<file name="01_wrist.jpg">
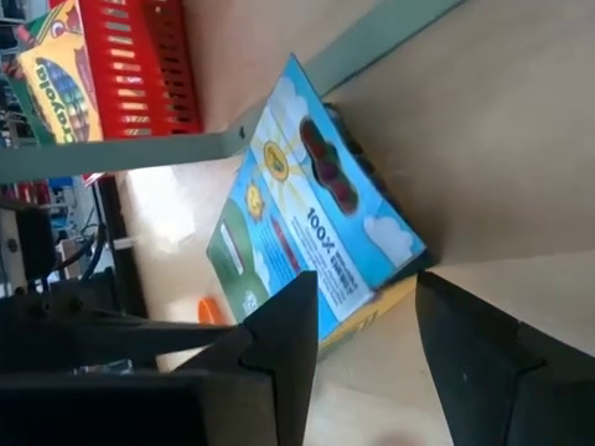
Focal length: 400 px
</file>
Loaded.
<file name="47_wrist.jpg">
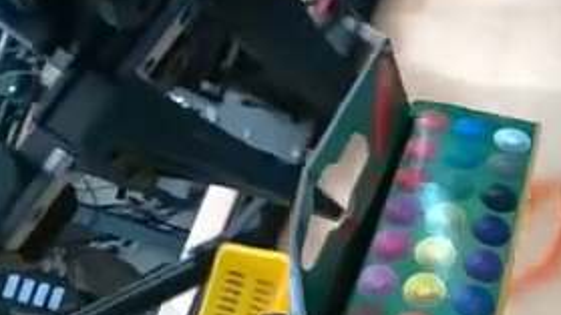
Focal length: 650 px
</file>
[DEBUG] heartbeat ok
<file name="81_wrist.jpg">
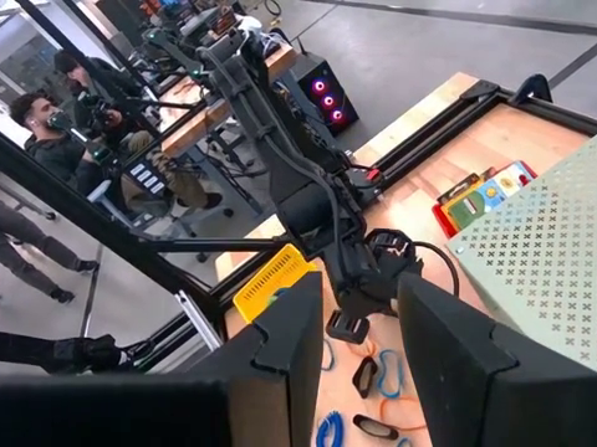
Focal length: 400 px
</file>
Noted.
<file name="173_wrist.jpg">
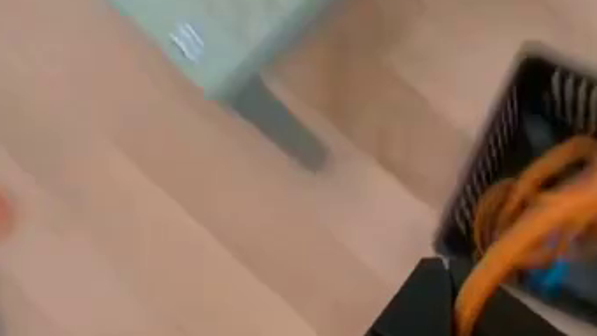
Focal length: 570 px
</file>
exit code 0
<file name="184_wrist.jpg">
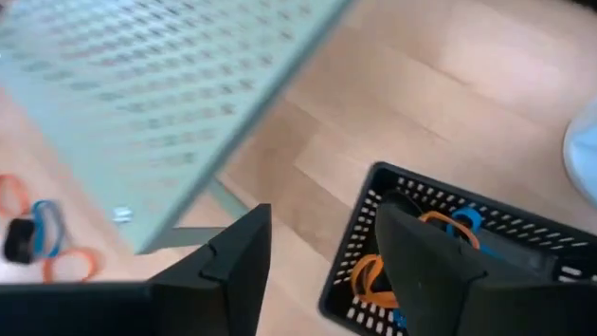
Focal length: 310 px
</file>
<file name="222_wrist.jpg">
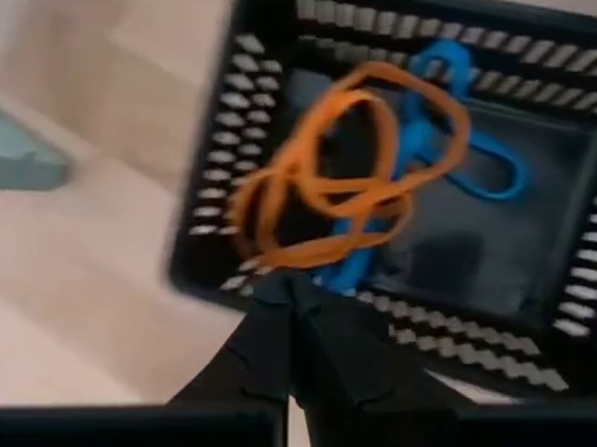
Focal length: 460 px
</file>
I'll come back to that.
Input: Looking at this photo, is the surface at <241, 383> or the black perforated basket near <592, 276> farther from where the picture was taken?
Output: The black perforated basket near <592, 276>
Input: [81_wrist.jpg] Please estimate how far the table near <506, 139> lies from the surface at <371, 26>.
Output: ~3.504 m
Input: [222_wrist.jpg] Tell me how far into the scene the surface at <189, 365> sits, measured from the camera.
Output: ~0.208 m
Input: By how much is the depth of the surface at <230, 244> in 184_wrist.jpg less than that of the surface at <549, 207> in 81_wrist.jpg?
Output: 0.342 m
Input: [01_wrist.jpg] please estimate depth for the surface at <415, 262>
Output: ~0.120 m
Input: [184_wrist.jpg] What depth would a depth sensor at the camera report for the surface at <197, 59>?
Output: ~0.169 m
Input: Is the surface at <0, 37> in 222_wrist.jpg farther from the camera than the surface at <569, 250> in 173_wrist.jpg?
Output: No
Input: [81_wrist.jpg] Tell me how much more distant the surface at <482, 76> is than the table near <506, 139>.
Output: ~1.592 m
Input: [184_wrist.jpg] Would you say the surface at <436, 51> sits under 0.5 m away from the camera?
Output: Yes
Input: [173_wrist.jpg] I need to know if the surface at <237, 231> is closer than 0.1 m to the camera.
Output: No
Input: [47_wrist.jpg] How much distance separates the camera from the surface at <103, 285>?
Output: ~2.086 m
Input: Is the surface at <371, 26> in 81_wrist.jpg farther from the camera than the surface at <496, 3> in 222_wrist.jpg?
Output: Yes
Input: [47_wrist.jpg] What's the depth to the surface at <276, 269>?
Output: ~0.465 m
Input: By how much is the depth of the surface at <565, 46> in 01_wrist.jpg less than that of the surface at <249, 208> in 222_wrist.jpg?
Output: 0.099 m
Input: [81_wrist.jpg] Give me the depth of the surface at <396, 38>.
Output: ~3.288 m
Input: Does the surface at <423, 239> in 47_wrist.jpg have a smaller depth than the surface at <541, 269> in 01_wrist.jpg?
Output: No
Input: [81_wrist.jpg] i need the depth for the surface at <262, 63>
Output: ~0.528 m
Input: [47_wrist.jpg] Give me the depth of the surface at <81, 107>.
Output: ~0.188 m
